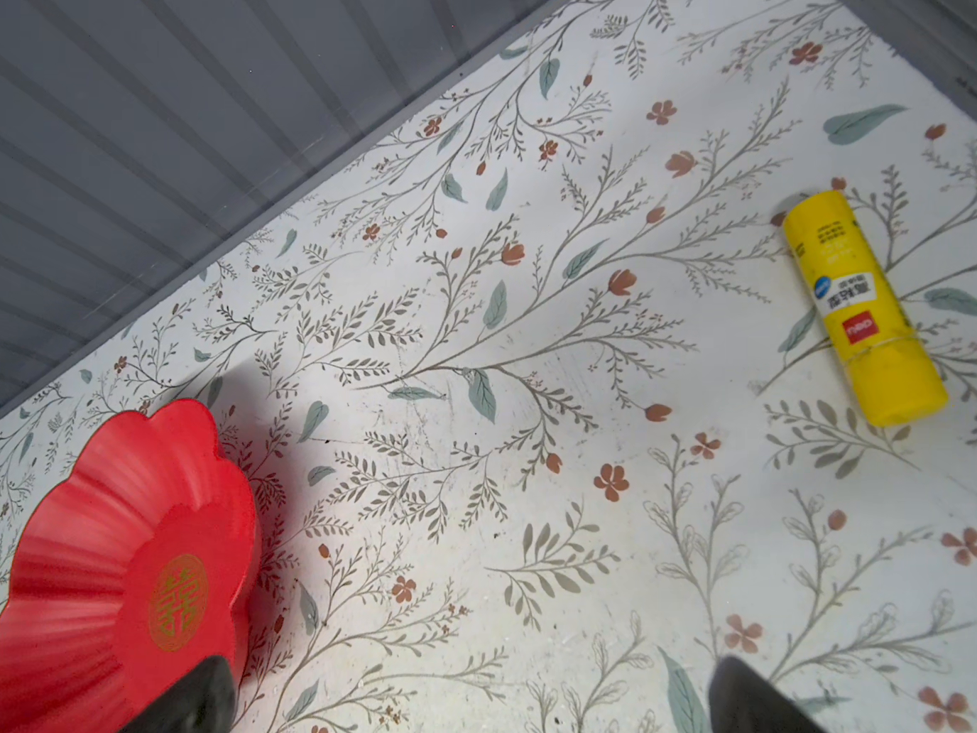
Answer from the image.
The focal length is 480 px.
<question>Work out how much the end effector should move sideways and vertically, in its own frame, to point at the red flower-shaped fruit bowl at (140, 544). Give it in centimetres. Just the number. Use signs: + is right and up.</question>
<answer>[-26, -17]</answer>
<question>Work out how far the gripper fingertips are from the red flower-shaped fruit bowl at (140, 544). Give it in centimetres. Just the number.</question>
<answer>38</answer>
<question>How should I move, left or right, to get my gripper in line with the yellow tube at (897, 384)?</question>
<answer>right</answer>
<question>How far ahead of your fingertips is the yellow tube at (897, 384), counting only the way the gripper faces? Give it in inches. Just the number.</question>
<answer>4</answer>
